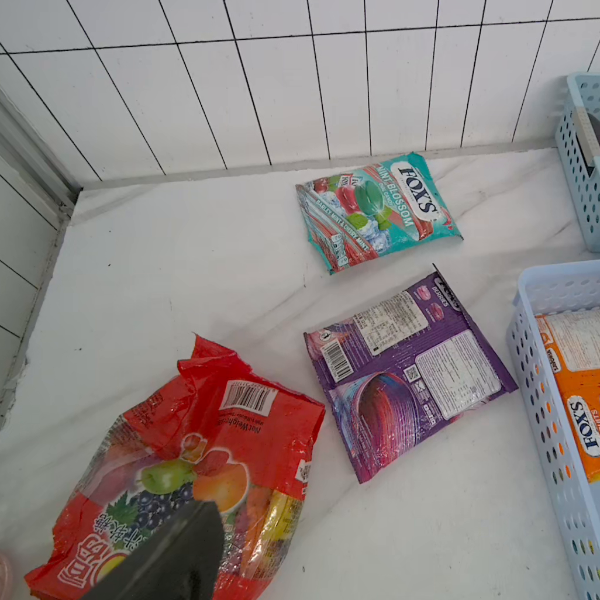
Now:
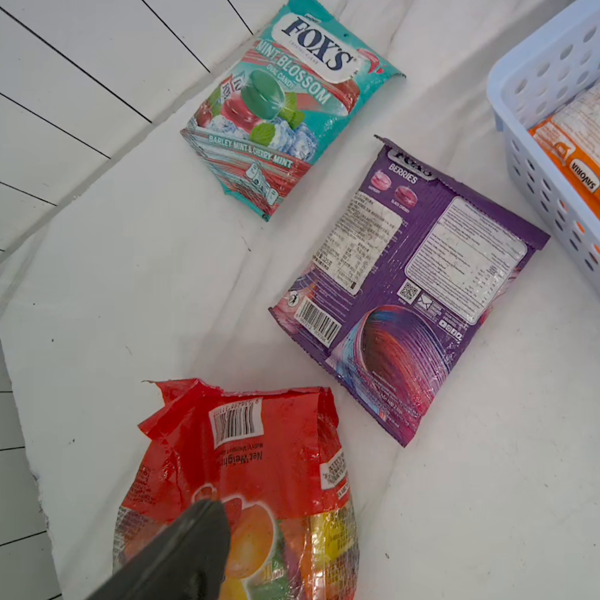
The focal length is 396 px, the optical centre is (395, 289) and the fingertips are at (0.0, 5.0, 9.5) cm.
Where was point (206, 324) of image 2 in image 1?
[243, 320]
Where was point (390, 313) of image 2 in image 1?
[393, 381]
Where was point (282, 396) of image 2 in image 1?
[294, 396]
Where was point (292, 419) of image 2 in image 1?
[295, 415]
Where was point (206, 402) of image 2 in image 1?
[230, 372]
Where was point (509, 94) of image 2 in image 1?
[529, 288]
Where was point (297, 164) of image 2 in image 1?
[371, 251]
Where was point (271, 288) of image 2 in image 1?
[308, 320]
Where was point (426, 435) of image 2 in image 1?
[377, 485]
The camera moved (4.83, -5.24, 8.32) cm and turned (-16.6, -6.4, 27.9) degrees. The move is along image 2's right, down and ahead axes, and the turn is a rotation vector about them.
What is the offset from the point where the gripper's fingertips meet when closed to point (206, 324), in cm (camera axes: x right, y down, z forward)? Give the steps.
In image 1: (243, 320)
Lens distortion: small
Corrected for the turn = (243, 320) rotated by (16.6, 6.4, -27.9) degrees = (295, 265)
Parallax in x = 295 - 206 = 89 px
Pixels from centre = 295 - 395 = -100 px
Depth = (focal length × move right - pixels from centre × move ahead) / parallax = (396 × 4.83 - (-100) × 8.32) / 89 = (1912.68 - (-832)) / 89 = 2744.68 / 89 = 30.8 cm
Right of the camera ≈ -14.9 cm
Down from the camera ≈ 2.5 cm
Offset = (right, down, depth) - fingertips = (-14.9, 2.5, 30.8) - (0.0, 5.0, 9.5) = (-14.9, -2.5, 21.3) cm
Between the fingers? no
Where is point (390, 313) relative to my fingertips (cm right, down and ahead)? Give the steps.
In image 1: (393, 381)
Lens distortion: small, but non-square pixels can throw off triangulation
Estimated depth ≈ 25.2 cm
Right of the camera = (x - centre x) × depth / focal length = (390 - 395) × 25.2 / 396 = -0.3 cm
Down from the camera = (y - centre y) × depth / focal length = (313 - 289) × 25.2 / 396 = 1.5 cm
Offset = (right, down, depth) - fingertips = (-0.3, 1.5, 25.2) - (0.0, 5.0, 9.5) = (-0.3, -3.5, 15.7) cm
Between the fingers? no
